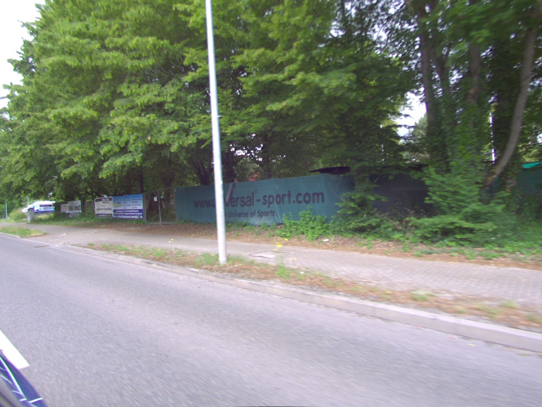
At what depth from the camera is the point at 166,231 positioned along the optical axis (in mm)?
16097

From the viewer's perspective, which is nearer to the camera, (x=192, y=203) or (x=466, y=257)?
(x=466, y=257)

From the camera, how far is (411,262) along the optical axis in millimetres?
7144

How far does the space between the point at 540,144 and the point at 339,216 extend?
7276mm

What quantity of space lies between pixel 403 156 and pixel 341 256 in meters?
4.41

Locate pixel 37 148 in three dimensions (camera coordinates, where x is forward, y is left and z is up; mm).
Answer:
(18852, 12898, 2951)

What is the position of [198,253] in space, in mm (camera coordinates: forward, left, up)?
(9604, 2043, -1371)

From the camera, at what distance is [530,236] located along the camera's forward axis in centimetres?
822

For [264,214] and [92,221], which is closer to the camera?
[264,214]

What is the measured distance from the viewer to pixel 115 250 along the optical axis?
437 inches

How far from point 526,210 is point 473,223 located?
140 inches

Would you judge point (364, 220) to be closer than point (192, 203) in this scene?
Yes

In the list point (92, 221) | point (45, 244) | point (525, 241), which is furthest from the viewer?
point (92, 221)

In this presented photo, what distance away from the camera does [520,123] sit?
328 inches

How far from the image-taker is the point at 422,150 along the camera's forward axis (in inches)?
406

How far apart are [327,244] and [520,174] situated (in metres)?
6.26

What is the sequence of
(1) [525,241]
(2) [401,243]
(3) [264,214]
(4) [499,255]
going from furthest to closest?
(3) [264,214], (2) [401,243], (1) [525,241], (4) [499,255]

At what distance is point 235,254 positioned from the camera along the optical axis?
9011 mm

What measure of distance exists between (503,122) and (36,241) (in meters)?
20.3

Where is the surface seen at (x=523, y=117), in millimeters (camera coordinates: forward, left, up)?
(8320, -6299, 2075)

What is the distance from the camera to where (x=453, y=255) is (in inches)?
289

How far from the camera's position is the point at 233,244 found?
11154 mm

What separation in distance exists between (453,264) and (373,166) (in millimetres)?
4012
